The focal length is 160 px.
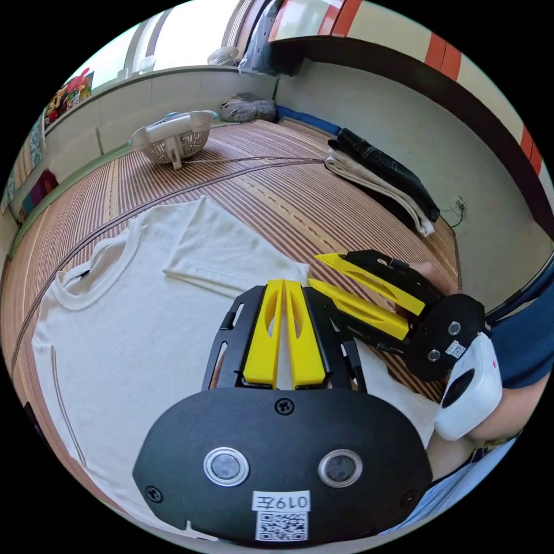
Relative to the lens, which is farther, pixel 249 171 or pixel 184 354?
pixel 249 171

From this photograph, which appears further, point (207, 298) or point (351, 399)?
point (207, 298)

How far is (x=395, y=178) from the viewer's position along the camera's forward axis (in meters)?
0.439

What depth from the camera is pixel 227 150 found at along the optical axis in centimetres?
56.1

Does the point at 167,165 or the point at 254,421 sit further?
the point at 167,165

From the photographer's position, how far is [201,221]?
0.293 meters

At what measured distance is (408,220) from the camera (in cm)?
50.0

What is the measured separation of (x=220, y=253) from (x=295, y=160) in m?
0.588

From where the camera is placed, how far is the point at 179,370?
7.04 inches

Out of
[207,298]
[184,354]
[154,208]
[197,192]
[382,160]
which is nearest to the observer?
[184,354]

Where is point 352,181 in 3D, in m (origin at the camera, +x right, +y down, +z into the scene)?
(0.309, -0.429, 0.578)

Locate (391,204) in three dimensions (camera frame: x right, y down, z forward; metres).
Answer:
(0.442, -0.308, 0.513)

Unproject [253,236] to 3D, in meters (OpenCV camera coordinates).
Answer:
(-0.050, -0.084, 0.294)

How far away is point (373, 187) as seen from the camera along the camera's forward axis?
0.512 m

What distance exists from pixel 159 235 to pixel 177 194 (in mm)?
175

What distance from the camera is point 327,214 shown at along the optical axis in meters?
0.407

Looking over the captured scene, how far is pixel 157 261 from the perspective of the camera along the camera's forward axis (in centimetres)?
24.3

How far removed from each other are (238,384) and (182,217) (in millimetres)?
355

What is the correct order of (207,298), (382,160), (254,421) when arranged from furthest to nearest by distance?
(382,160)
(207,298)
(254,421)

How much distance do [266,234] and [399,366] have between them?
1.248ft

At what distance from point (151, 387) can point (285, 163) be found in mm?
764

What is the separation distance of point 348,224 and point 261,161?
41.4 centimetres

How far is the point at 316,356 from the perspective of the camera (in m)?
0.071
